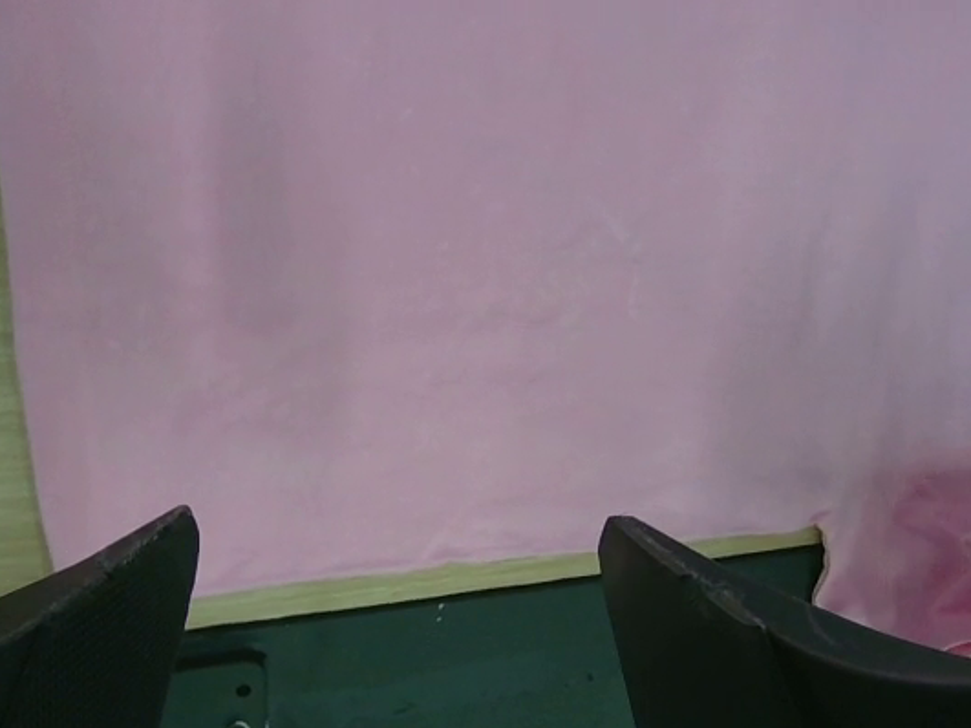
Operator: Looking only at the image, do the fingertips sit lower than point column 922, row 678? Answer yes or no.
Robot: No
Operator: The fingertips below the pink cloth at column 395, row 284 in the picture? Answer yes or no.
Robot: Yes
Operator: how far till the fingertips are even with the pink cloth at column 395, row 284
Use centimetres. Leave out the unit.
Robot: 15.0
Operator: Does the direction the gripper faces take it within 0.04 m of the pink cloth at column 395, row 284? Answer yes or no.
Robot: No
